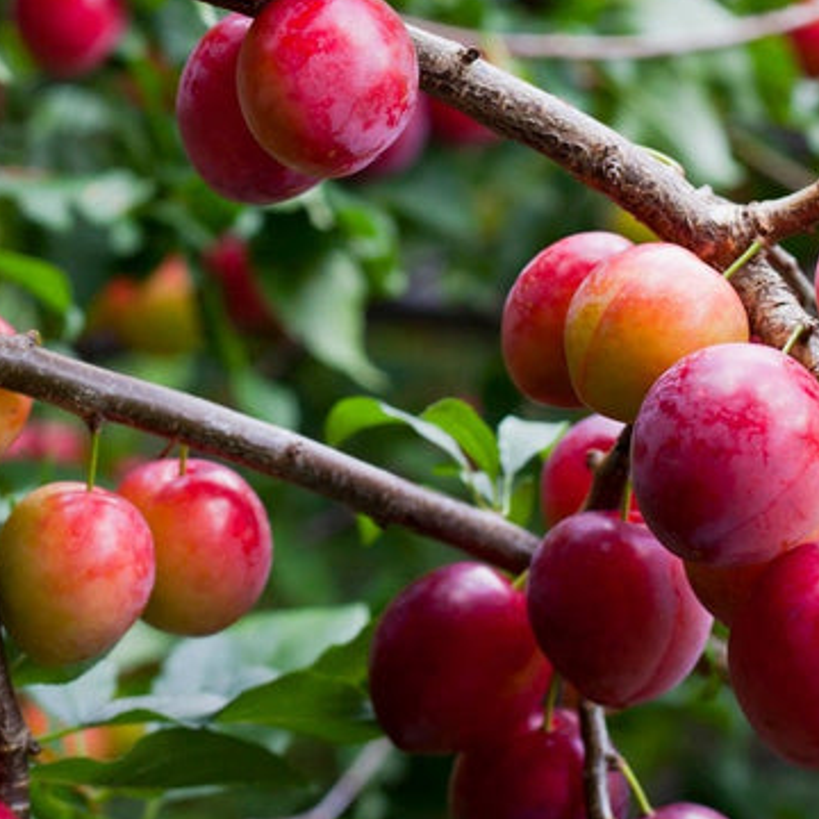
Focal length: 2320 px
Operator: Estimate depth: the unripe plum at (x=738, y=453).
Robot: 397 millimetres
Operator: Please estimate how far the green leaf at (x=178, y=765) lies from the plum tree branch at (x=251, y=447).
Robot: 82 millimetres
